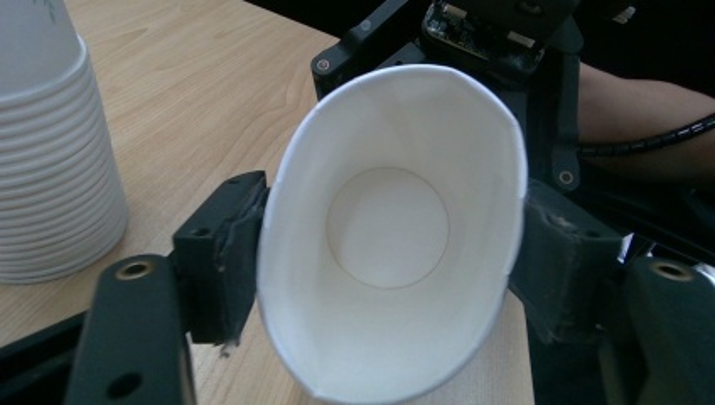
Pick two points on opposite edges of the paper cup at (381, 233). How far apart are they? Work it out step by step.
Actual size ≈ 6.3 cm
Opposite edges: (264, 222), (519, 247)
Apparent size = √((519 - 264)² + (247 - 222)²) = 256 px
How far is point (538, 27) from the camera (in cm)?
13.2
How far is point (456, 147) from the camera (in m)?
0.103
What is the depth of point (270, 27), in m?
0.429
